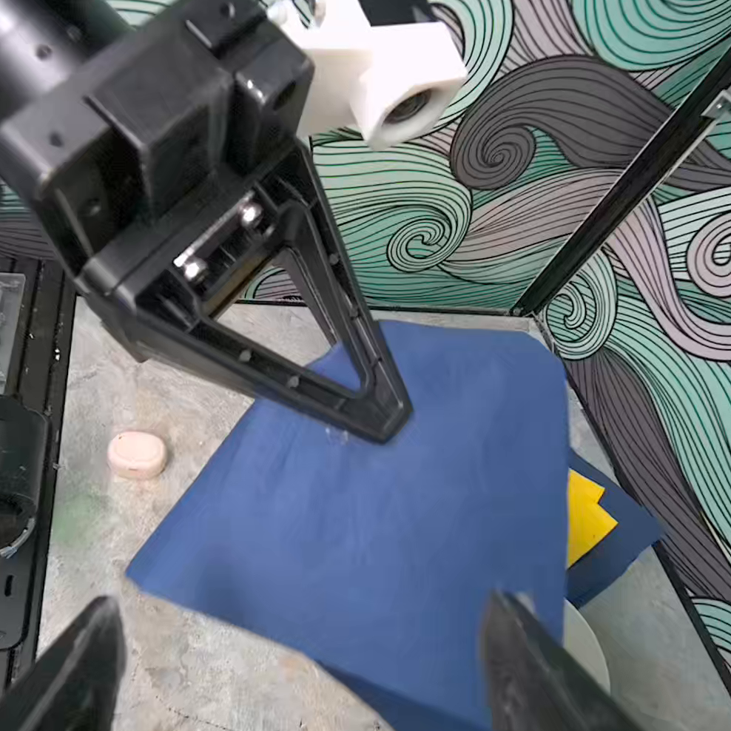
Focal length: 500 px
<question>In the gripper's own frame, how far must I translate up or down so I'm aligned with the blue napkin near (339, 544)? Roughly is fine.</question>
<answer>down by 0.03 m</answer>
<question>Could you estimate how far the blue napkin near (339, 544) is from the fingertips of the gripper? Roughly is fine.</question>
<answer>approximately 0.06 m</answer>
